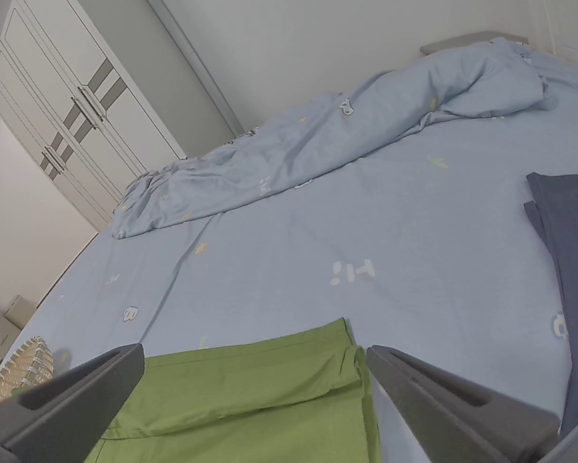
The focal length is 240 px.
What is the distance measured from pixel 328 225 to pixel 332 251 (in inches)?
2.06

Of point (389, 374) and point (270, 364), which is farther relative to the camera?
point (270, 364)

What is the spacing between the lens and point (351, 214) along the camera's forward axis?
1.140 feet

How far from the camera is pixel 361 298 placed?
24.6cm

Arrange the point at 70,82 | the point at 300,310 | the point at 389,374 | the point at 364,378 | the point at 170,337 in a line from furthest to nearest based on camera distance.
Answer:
the point at 70,82 → the point at 170,337 → the point at 300,310 → the point at 364,378 → the point at 389,374

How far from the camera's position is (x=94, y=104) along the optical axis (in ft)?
3.196

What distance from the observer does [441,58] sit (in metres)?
0.420

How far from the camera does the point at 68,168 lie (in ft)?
4.505

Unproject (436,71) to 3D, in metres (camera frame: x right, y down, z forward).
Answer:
(0.308, -0.315, 0.408)

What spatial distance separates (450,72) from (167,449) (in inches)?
28.43

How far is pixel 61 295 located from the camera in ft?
2.200

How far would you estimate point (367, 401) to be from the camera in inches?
6.10

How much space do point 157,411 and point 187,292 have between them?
0.196 metres

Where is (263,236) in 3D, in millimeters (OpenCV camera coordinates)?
(-41, 9, 399)

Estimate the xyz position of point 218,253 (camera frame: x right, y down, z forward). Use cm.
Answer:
(-12.4, 3.9, 42.0)

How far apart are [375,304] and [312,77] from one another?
1.361 metres

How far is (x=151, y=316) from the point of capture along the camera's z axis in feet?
1.180

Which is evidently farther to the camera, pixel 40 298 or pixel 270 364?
pixel 40 298

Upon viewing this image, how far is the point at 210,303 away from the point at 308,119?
46.5 centimetres

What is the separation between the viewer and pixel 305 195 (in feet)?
1.437

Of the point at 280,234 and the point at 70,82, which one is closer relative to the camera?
the point at 280,234

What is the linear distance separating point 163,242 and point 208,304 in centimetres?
31.5

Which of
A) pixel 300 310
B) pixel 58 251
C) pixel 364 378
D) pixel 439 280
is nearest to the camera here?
pixel 364 378
